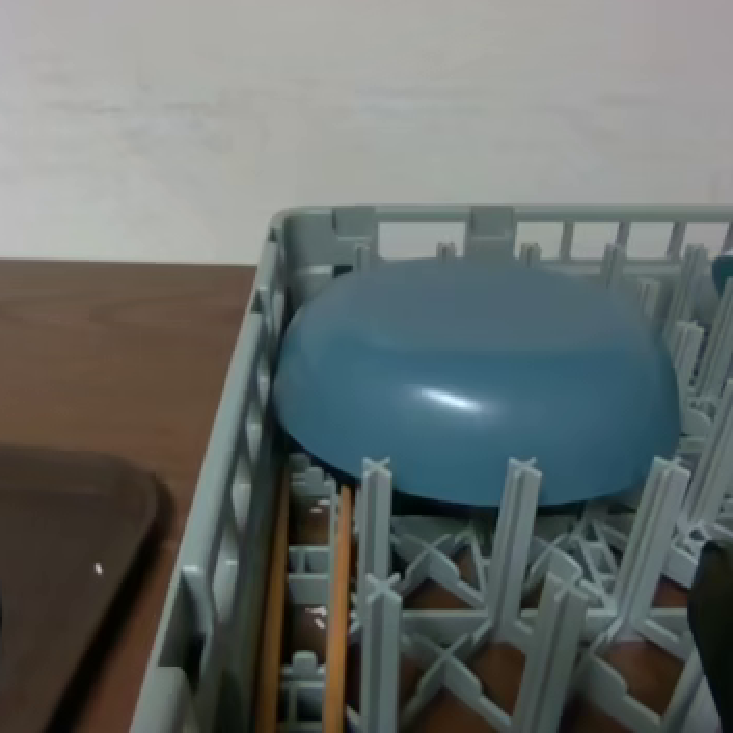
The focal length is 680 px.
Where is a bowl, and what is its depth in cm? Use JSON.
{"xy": [476, 381], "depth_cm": 26.2}
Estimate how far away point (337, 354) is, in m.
0.288
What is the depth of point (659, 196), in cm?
55.4
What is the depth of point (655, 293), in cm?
43.7
